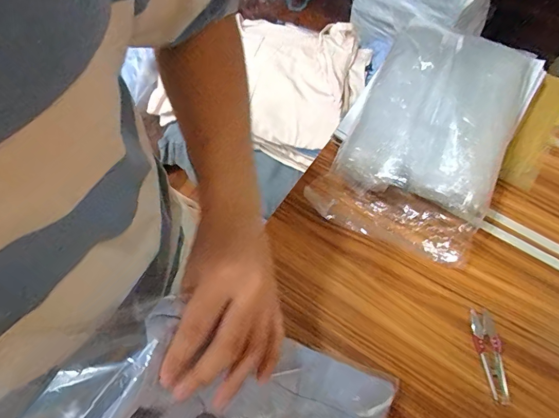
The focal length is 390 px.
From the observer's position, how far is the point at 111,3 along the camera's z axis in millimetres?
237

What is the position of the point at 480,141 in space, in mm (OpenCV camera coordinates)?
(226, -76, 431)

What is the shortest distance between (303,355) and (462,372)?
0.193m

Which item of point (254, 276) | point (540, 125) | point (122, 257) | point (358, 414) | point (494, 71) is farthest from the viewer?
point (540, 125)

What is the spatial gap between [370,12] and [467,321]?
113.7 centimetres

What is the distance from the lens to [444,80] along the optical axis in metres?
0.490

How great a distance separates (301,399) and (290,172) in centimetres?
58.8

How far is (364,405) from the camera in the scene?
37.4 centimetres

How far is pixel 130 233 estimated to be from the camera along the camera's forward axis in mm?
337

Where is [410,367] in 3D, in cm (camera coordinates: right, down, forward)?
(14.5, 17.6, 42.5)

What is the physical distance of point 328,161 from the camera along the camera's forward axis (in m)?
0.544

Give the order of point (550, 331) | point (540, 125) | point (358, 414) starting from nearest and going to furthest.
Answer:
point (358, 414) < point (550, 331) < point (540, 125)

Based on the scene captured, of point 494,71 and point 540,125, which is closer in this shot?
point 494,71

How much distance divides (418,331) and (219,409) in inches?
9.38

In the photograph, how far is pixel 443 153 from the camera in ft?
1.422

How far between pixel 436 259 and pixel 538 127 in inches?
10.32

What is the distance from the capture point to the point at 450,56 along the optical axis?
20.12 inches

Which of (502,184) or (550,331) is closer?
(550,331)

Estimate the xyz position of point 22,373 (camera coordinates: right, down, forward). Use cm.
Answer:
(-19.0, 12.2, 29.4)

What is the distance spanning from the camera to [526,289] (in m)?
0.447

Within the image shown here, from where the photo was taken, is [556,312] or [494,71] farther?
[494,71]

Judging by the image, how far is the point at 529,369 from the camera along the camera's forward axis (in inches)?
16.24

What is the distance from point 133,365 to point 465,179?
0.371 metres
